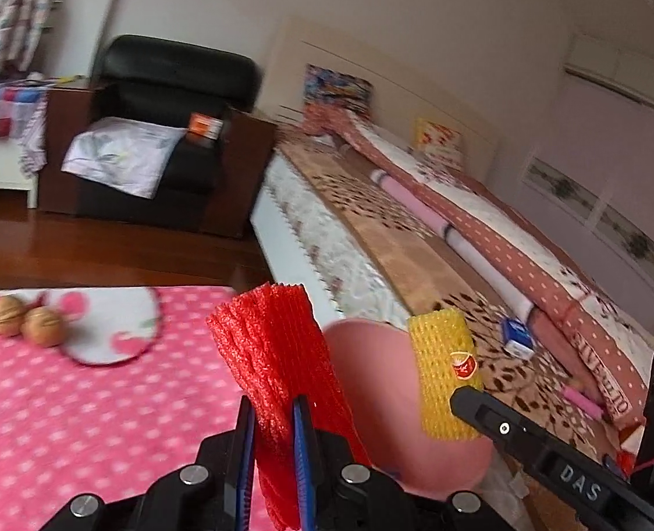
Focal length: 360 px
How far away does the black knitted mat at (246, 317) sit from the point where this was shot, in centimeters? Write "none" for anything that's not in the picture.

none

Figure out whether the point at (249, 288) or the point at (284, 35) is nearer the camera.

point at (249, 288)

